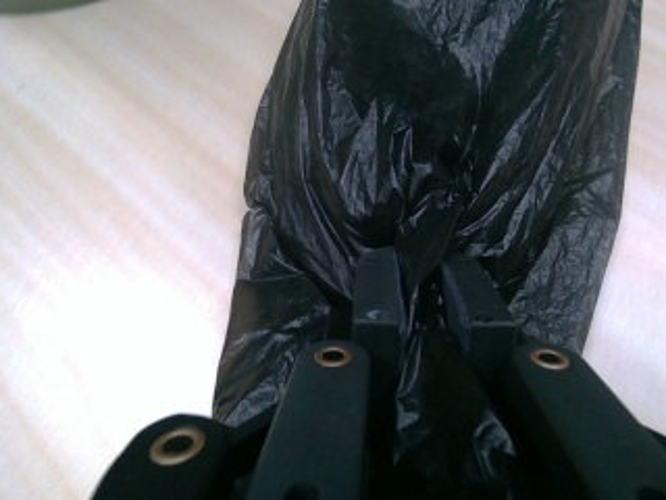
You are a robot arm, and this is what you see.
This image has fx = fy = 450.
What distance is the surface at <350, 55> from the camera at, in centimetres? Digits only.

11.0

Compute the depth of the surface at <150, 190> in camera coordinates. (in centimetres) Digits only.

14.2

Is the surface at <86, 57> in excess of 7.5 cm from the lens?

Yes.

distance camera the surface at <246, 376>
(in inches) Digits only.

3.5

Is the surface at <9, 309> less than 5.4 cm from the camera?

No.

